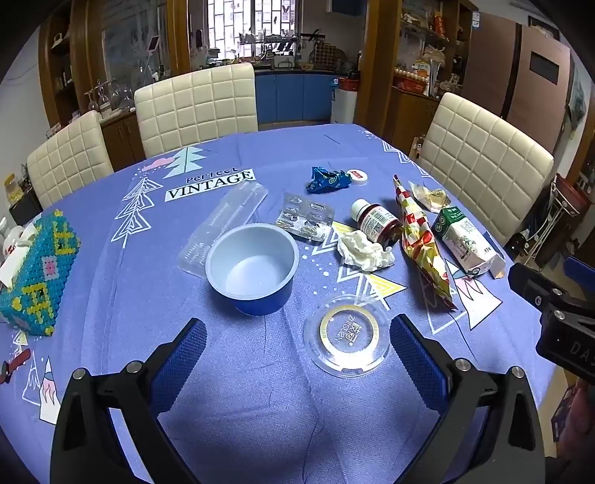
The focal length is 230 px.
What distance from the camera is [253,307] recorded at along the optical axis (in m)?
0.196

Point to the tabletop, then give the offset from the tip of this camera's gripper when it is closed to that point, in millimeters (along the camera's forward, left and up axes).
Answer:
[260, 410], offset (31, 31, -100)

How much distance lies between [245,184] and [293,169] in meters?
0.113

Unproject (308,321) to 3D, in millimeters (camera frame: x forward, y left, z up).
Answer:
(218, -11, -67)

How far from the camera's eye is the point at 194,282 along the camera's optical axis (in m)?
0.245

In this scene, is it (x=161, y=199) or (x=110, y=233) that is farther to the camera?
(x=161, y=199)

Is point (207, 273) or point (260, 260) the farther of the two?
point (260, 260)

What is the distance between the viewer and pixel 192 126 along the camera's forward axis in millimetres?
589

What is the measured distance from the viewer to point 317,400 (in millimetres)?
168

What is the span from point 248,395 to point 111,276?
0.249 meters

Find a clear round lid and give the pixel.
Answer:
(347,336)

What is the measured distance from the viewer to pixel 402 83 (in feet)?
4.104

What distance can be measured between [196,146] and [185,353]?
562 mm

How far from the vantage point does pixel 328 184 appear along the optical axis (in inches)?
13.46

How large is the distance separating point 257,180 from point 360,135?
35.0 centimetres

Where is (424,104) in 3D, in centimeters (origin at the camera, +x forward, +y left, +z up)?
(137.7, -104.5, 122.2)

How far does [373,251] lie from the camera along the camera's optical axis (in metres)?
0.251

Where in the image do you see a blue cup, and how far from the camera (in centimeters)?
[253,268], 25.0 centimeters

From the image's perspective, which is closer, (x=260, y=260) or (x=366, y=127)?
(x=260, y=260)

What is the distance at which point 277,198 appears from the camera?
346mm
